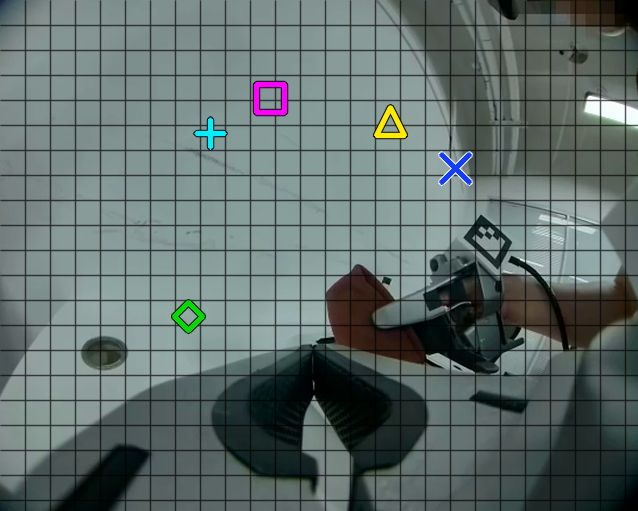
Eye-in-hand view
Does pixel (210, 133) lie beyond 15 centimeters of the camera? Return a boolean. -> True
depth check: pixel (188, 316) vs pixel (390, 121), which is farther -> Pixel (390, 121) lies farther out.
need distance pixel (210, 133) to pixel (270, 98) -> About 14.8 centimeters, straight-line.
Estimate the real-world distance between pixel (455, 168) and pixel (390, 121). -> About 126.5 centimeters apart.
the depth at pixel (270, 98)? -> Approximately 28.7 centimeters.
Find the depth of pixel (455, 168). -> The depth is 131.2 centimeters.
